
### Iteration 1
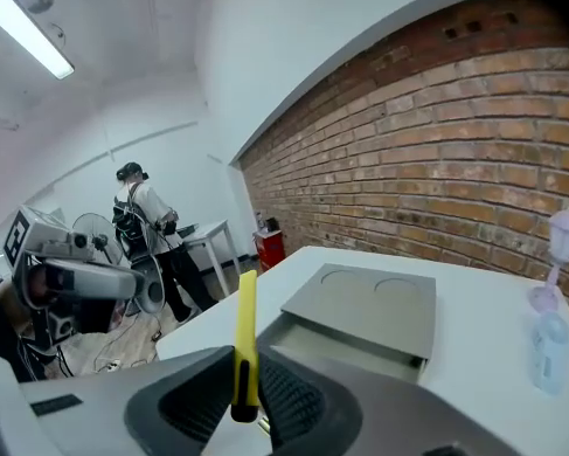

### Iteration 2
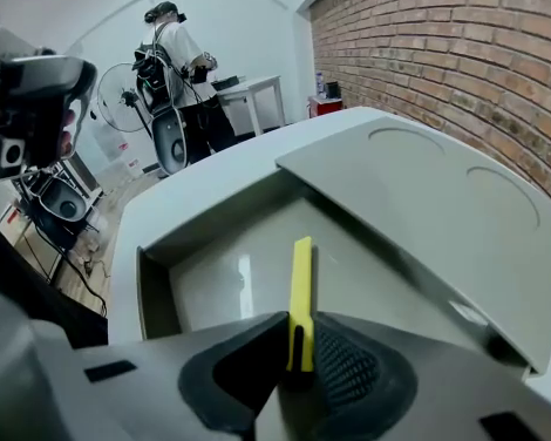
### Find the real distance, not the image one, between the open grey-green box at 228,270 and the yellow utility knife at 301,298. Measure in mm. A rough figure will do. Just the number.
63

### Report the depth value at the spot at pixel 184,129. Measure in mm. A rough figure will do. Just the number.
948

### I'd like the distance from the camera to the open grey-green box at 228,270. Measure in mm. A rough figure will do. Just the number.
142

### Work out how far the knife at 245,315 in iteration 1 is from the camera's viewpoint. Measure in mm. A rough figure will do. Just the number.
113

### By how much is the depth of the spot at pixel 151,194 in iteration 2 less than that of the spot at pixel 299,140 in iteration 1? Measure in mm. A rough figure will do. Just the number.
783

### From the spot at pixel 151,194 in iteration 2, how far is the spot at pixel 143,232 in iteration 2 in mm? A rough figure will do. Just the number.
106

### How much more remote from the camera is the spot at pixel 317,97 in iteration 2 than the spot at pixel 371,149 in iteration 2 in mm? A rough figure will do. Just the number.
1152

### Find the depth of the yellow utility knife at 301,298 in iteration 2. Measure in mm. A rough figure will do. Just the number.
117

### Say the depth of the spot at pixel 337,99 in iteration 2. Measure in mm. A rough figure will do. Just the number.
1197

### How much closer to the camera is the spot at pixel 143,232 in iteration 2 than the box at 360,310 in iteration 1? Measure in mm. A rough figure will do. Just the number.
39

